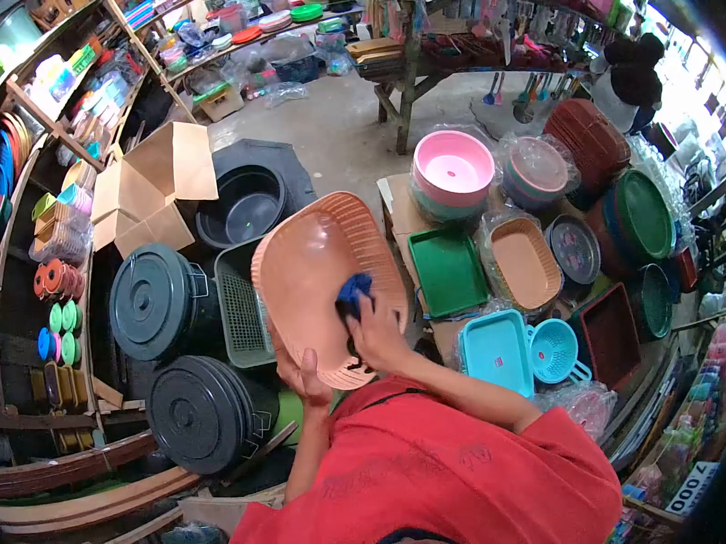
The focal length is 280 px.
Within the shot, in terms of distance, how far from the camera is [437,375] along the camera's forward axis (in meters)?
0.431

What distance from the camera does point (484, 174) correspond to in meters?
0.972

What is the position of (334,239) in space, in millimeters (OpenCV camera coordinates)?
(-53, -59, 512)

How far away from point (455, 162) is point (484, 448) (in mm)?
1023

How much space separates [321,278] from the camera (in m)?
0.478

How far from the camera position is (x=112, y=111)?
1.490m

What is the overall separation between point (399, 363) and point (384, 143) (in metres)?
1.891

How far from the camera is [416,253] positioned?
1079 mm

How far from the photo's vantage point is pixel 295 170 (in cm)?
185.5

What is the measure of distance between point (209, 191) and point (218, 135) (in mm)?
1285

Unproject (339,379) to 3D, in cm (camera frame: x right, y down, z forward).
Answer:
(-3.8, 18.5, 45.7)

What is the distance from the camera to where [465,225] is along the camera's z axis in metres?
1.044

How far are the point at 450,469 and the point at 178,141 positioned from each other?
6.243 feet

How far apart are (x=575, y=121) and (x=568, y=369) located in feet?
3.669

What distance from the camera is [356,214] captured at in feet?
1.563

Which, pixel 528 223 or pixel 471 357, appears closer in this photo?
pixel 471 357

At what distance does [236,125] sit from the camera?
7.177 feet

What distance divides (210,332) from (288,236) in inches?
38.71

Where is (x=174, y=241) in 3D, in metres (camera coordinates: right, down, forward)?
(-0.996, -0.156, 1.240)
